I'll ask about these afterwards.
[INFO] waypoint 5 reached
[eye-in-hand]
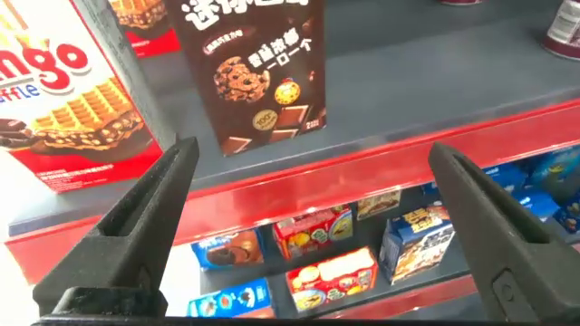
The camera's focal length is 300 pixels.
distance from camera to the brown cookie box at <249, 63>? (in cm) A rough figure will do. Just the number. 17
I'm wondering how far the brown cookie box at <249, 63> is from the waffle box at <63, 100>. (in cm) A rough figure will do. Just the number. 11
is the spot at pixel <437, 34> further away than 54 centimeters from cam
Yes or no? no
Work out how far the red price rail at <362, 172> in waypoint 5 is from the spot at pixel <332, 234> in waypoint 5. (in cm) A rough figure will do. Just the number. 33
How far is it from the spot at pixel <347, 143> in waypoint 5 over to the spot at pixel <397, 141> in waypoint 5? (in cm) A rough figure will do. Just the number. 4
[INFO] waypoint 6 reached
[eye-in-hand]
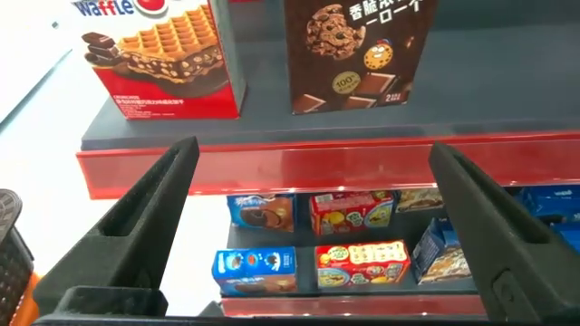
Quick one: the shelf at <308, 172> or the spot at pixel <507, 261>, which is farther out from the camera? shelf at <308, 172>
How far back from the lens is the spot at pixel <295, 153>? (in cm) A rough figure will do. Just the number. 21
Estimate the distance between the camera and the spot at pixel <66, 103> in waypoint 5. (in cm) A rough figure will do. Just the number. 17
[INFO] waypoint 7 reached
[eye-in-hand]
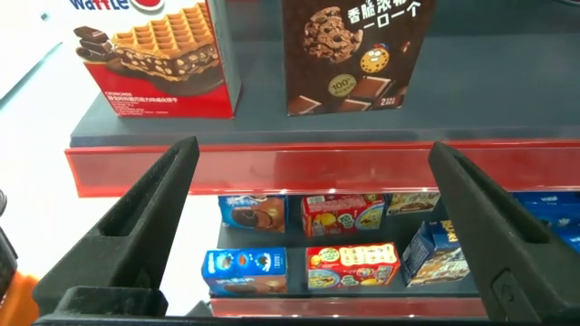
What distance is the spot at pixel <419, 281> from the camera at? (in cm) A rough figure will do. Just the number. 47
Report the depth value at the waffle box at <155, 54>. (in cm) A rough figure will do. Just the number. 18
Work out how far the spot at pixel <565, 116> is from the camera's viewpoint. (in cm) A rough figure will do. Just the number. 21
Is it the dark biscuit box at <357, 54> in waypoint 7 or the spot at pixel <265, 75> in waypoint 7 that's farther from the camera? spot at pixel <265, 75> in waypoint 7
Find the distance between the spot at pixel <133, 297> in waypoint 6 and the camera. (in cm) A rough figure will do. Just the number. 7
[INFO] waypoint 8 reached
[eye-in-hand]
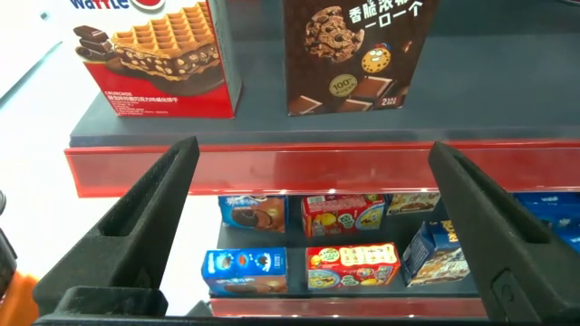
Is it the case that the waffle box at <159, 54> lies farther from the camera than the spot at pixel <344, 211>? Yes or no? no
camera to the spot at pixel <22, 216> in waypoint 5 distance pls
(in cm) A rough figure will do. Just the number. 21
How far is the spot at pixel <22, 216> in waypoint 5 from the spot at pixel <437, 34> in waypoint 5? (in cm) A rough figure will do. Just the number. 41
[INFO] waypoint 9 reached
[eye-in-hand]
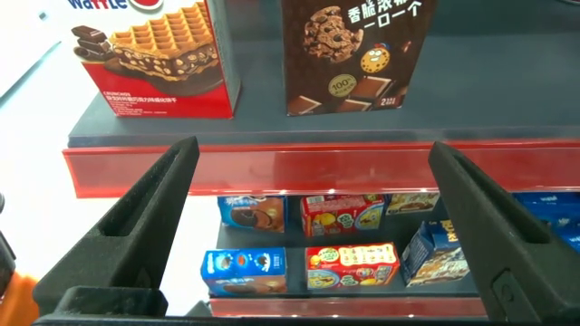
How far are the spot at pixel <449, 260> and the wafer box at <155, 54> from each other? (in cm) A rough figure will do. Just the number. 44
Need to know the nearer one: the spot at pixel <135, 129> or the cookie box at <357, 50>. cookie box at <357, 50>
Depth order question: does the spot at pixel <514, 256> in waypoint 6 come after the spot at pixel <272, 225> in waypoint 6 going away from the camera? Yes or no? no
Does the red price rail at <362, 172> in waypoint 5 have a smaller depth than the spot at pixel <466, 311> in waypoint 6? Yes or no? yes
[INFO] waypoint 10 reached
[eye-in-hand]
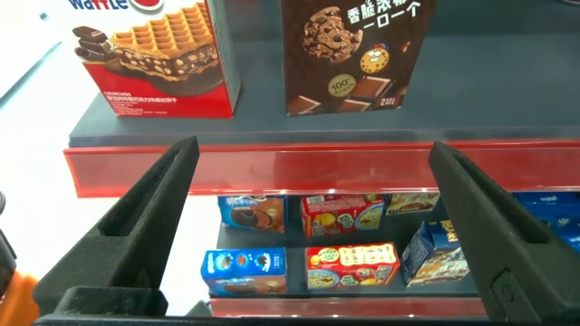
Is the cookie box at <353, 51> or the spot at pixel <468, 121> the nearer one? cookie box at <353, 51>
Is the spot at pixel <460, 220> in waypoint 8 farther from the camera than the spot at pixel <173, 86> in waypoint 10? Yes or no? no
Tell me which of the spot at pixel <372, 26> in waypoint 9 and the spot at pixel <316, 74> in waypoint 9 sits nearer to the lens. spot at pixel <372, 26> in waypoint 9
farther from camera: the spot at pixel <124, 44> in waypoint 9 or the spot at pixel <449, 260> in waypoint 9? spot at pixel <449, 260> in waypoint 9
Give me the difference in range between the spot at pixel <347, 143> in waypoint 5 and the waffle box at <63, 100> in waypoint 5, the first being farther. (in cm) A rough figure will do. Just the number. 5
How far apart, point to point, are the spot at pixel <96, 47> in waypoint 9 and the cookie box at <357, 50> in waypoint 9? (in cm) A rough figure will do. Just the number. 16
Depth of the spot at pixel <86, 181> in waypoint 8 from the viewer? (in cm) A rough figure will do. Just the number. 22
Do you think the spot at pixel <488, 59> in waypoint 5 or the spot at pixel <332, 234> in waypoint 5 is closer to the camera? spot at pixel <488, 59> in waypoint 5
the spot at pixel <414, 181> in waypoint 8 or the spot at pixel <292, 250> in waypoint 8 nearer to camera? spot at pixel <414, 181> in waypoint 8
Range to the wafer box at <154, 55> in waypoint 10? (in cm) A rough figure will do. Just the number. 18
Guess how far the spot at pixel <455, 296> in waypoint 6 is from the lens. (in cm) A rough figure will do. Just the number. 47
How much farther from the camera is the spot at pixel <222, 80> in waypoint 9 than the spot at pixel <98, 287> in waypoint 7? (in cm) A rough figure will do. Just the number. 14
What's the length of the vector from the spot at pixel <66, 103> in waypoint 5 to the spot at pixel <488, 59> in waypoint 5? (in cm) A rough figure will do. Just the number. 34
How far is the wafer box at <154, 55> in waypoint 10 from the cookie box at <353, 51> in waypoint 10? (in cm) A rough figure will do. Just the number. 12
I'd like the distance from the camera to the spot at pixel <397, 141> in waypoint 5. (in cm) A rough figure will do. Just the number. 23
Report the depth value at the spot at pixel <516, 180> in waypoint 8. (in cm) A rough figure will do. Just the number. 21
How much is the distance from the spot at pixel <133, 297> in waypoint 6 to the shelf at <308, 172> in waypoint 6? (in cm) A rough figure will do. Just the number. 16
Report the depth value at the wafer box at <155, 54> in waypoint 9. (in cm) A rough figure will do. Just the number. 18
